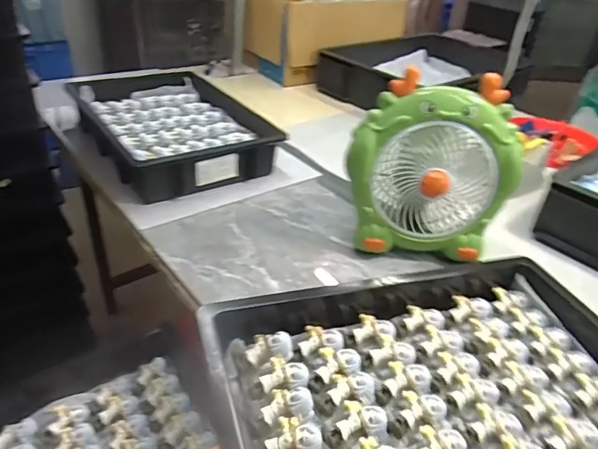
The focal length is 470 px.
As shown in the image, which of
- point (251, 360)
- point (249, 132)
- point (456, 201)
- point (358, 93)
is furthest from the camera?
point (358, 93)

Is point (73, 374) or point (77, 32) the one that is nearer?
point (73, 374)

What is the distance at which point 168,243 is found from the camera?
0.723 meters

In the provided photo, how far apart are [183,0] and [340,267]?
6.773 feet

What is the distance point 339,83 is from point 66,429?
1.044 m

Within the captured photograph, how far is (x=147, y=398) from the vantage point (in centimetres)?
65.8

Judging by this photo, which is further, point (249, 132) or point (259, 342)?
point (249, 132)

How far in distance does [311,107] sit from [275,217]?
58.7cm

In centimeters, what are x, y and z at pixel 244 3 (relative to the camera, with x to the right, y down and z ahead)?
(-15.1, -61.7, 131.0)

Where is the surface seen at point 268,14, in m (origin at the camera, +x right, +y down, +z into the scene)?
(-0.090, -0.613, 1.369)

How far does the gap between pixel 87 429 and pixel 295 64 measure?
3.433 ft

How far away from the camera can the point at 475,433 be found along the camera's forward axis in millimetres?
453

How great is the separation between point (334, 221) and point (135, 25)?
5.862 ft

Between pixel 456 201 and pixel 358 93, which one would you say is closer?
pixel 456 201

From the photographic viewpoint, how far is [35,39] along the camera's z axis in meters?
1.697

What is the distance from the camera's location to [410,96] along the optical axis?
2.131 ft

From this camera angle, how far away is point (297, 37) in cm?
128.8

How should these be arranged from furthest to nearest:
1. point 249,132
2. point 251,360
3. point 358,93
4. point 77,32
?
point 77,32, point 358,93, point 249,132, point 251,360

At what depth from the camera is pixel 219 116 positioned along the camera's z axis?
1026 millimetres

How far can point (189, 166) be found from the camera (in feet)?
2.748

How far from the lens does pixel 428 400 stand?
47.0 centimetres

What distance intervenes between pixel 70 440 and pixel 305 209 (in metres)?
0.500

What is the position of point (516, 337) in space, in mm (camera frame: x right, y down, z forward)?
(264, 138, 569)
